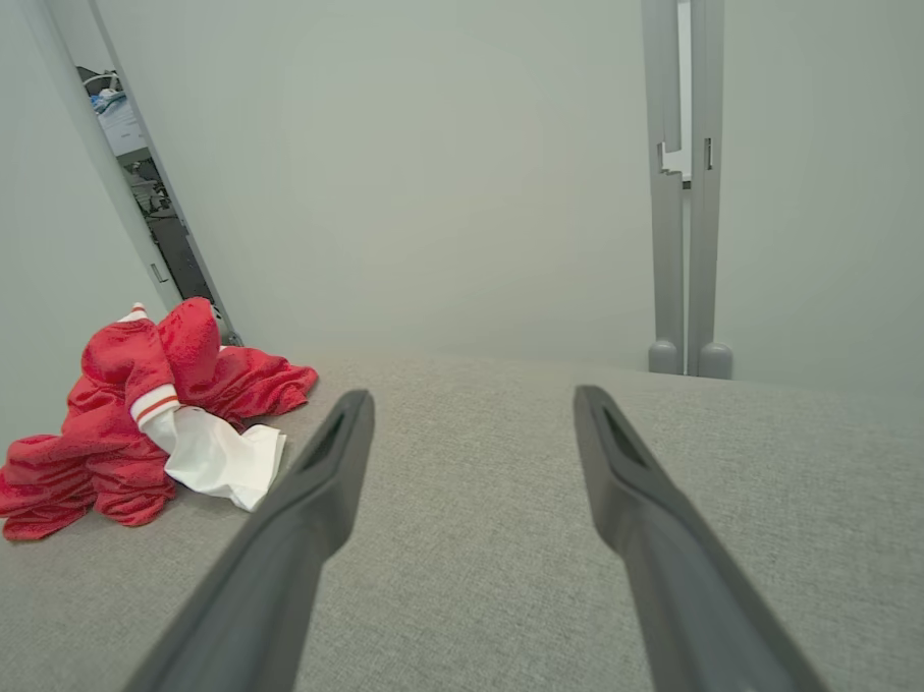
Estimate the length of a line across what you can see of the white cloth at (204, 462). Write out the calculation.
Real size ~ 5.7 cm
Endpoints: (195, 490), (219, 418)
Apparent size = sqrt((219 - 195)**2 + (490 - 418)**2) = 76 px
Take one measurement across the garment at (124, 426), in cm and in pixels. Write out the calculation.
Real size ~ 21.6 cm
Endpoints: (4, 518), (228, 347)
Apparent size = sqrt((228 - 4)**2 + (518 - 347)**2) = 282 px
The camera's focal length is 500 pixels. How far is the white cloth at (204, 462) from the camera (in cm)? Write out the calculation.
Depth = focal length * real size / apparent size = 500 * 5.7 / 76 = 37.5 cm
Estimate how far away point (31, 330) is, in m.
0.749
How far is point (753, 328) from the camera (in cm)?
64.4
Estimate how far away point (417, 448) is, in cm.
36.8
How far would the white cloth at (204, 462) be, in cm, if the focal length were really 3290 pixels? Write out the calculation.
Depth = focal length * real size / apparent size = 3290 * 5.7 / 76 = 246.8 cm
